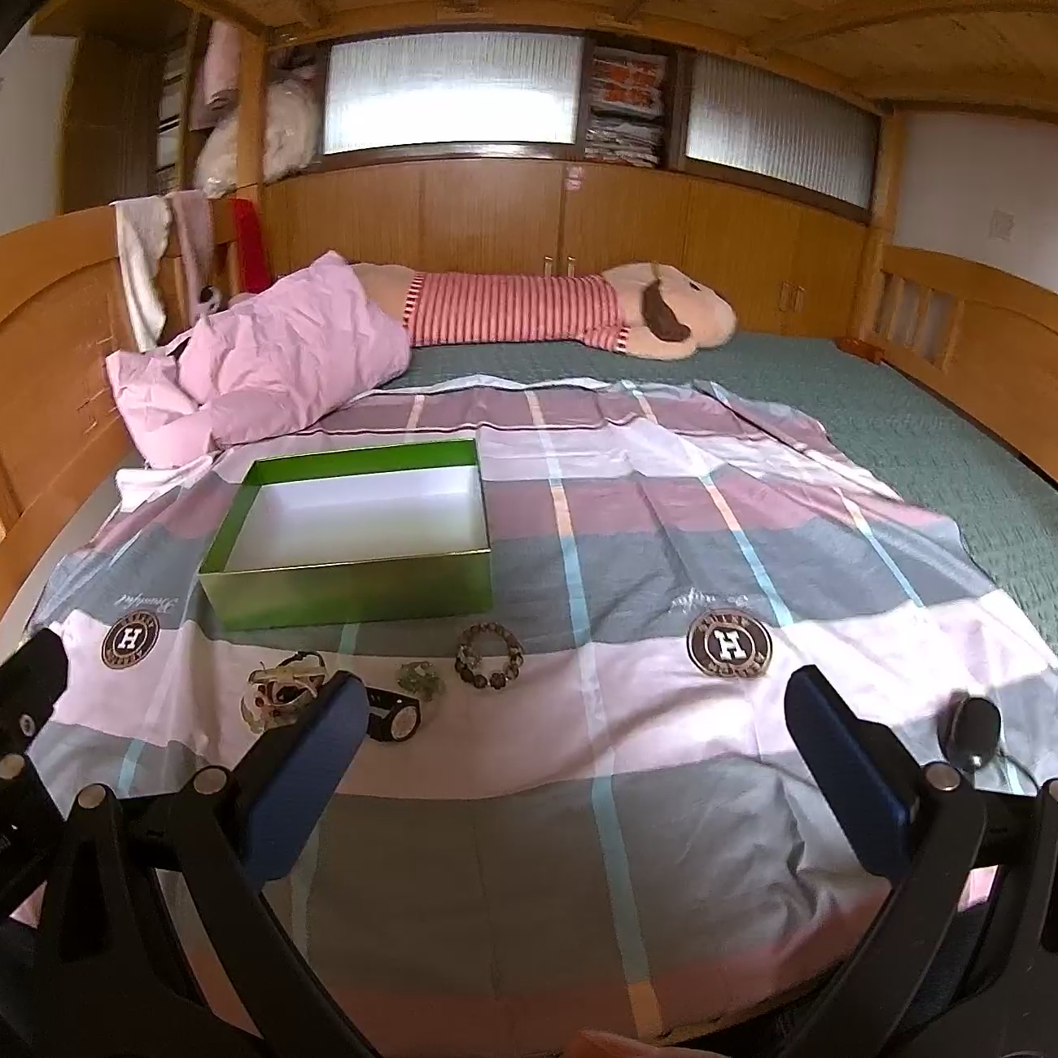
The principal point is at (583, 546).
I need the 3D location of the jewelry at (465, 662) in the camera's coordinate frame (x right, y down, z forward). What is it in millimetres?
(-93, 110, 397)
